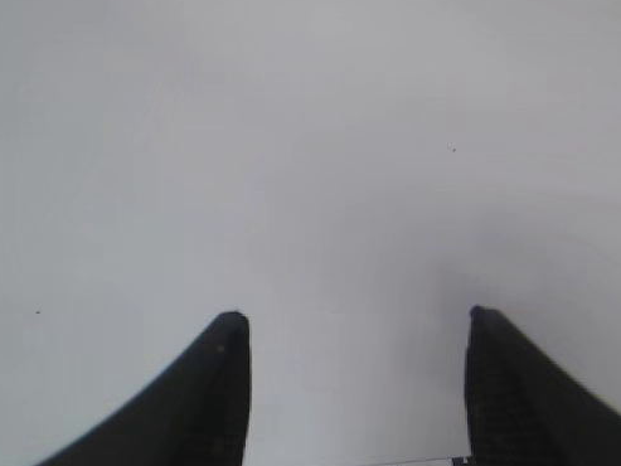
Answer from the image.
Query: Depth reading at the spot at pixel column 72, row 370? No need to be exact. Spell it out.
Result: thirty-seven centimetres
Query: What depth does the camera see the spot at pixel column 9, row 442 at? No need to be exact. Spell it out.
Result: thirty-eight centimetres
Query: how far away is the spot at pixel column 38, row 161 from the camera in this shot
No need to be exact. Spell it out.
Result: thirty-five centimetres
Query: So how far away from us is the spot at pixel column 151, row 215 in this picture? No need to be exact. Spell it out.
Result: thirty-four centimetres
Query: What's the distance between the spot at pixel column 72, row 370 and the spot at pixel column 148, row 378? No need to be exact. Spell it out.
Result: four centimetres
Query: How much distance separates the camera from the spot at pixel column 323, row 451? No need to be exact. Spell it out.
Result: thirty-five centimetres
